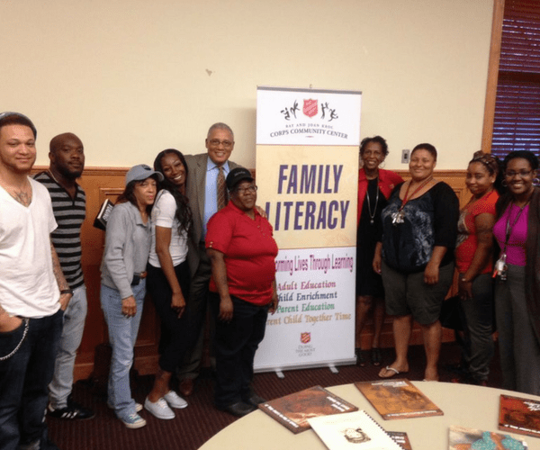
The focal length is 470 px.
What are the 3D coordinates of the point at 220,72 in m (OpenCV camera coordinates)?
(-0.33, -1.02, 3.17)

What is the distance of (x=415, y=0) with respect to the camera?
3.50 m

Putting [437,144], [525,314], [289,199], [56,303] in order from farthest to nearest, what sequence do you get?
[437,144], [289,199], [525,314], [56,303]

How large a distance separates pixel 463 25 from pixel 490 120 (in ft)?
2.49

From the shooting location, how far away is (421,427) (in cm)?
140

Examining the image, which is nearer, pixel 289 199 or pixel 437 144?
pixel 289 199

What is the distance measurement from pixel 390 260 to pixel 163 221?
57.2 inches

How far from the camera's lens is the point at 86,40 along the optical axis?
2.89 m

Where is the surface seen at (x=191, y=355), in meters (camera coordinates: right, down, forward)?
(-0.49, 0.82, 2.98)

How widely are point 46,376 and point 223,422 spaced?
1.01 meters

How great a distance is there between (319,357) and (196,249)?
121 centimetres

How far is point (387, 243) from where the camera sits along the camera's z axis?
9.89ft

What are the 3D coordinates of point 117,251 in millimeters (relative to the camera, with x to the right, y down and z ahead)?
(-734, 128, 2283)

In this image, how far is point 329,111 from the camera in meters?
3.18

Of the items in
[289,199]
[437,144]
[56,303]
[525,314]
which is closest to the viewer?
[56,303]

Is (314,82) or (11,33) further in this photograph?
(314,82)

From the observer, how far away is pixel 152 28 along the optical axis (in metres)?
2.99

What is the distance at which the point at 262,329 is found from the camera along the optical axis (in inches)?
108

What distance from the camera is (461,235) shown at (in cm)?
292

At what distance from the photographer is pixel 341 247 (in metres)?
3.28

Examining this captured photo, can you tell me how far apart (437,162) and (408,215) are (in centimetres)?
107

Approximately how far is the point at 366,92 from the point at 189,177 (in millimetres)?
1557

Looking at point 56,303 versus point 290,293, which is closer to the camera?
point 56,303
